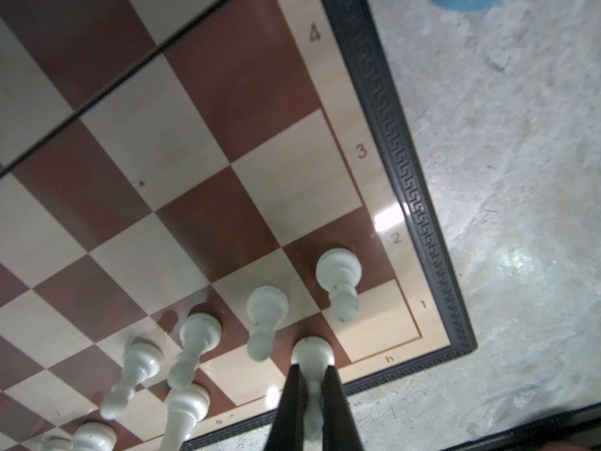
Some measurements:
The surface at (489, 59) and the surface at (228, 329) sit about 13.0 centimeters from each other.
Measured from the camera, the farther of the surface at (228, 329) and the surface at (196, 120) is the surface at (228, 329).
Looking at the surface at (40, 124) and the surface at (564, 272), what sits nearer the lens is the surface at (40, 124).
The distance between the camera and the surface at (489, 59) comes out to 8.0 centimeters.
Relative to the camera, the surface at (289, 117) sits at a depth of 7.4 centimeters.
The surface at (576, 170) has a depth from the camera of 9.2 centimeters.
